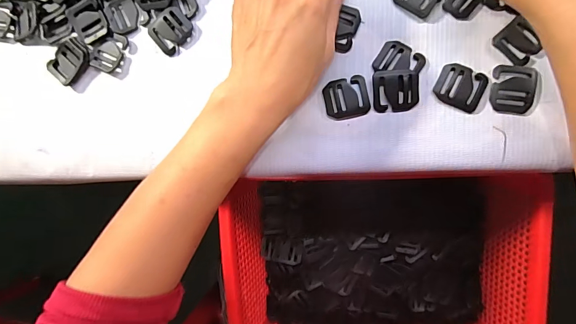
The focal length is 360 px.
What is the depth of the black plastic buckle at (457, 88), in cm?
27.7
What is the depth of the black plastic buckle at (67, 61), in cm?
32.0
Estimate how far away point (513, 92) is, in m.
0.269
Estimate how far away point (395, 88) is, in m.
0.277
